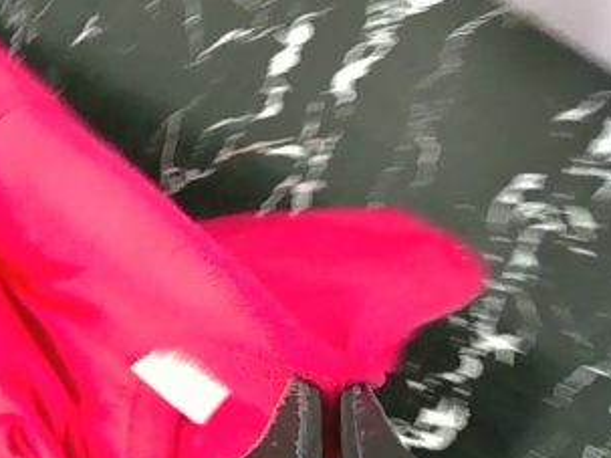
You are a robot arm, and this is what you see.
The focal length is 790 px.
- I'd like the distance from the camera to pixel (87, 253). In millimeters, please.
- It's roughly 358 mm from the lens.
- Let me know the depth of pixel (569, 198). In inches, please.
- I'd estimate 15.8 in.
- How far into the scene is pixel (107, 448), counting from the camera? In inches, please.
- The camera is 14.3 in from pixel (107, 448).
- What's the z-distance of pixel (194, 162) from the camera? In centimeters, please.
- Somewhere near 40.5 cm.
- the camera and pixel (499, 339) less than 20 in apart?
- yes
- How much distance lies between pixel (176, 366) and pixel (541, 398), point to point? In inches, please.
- 7.1 in
